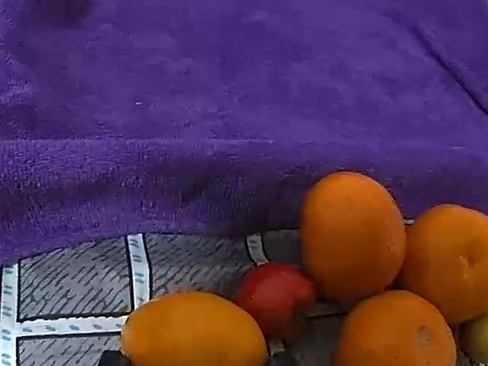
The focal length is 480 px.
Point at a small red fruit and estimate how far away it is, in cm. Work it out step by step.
Pixel: (275, 300)
Opposite edges: (251, 268), (300, 322)
Size in pixels = √((300 − 251)² + (322 − 268)²) = 73 px
Real size ≈ 2.2 cm
Distance = focal length × real size ÷ size in pixels = 480 × 2.2 ÷ 73 = 14.5 cm
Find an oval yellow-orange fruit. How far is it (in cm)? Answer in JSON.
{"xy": [193, 343], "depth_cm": 10.7}
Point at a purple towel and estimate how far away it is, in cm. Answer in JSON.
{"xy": [244, 93], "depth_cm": 21.0}
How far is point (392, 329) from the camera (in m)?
0.131
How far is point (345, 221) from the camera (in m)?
0.141
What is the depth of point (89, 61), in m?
0.204
